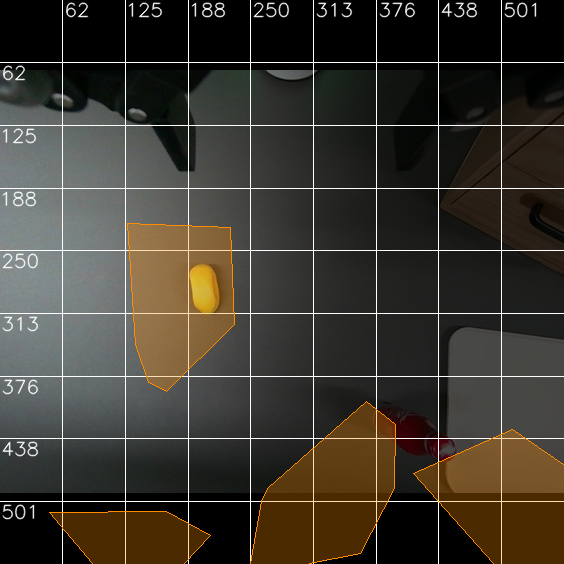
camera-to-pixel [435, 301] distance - 0.587 m
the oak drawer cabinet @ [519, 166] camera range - 0.453 m
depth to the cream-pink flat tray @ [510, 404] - 0.549 m
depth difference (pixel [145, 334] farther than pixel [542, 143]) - 0.170 m
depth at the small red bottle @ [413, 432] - 0.411 m
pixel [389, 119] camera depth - 0.666 m
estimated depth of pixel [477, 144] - 0.600 m
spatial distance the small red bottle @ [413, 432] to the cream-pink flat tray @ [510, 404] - 0.255 m
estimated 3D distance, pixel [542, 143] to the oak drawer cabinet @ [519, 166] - 0.046 m
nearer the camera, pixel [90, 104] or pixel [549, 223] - Pixel [549, 223]
